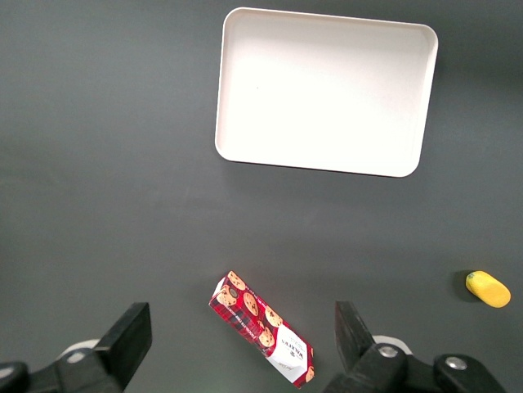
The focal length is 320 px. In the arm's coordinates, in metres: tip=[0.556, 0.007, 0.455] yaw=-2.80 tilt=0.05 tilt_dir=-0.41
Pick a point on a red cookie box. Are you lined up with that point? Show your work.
Red cookie box: pixel (240, 307)
Where the gripper would land: (264, 197)
Error right in the picture: about -0.042 m
Error up in the picture: about -0.187 m
Picture right, in the arm's axes = (cos(yaw), sin(yaw)) = (cos(-2.80), sin(-2.80)) = (-0.942, -0.335)
Picture up, in the arm's axes = (-sin(yaw), cos(yaw)) = (0.335, -0.942)
Move = error right * picture right + error up * picture up = -0.042 * (-0.942, -0.335) + (-0.187) * (0.335, -0.942) = (-0.023, 0.190) m
Target = tip + move = (0.556, 0.007) + (-0.023, 0.190) = (0.533, 0.197) m
Length of the move = sqrt((-0.023)^2 + 0.190^2) = 0.191 m
Lined up (within 0.02 m)? 0.191 >= 0.02, so no
